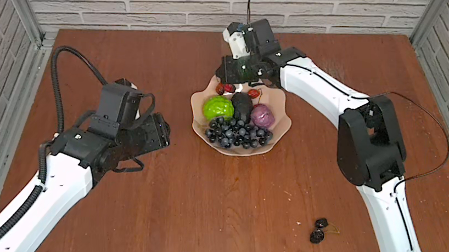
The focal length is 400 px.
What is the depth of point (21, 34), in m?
1.197
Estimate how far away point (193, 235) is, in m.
0.859
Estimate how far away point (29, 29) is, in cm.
122.8
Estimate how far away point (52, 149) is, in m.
0.554
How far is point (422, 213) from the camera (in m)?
0.900
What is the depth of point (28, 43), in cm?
124.4
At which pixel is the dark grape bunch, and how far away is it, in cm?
(228, 133), 91.9 cm
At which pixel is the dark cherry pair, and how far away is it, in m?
(320, 224), 0.857 m
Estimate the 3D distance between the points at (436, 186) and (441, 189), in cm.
1.1
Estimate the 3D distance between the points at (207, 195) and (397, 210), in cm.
41.8
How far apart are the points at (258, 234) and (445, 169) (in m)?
0.496
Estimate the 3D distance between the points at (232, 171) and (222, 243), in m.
0.169
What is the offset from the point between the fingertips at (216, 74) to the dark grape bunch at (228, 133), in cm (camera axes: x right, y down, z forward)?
2.6, 13.8, -11.1
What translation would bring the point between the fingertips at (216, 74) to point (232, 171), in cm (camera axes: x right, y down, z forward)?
3.7, 23.4, -7.6
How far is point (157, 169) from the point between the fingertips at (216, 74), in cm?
28.1
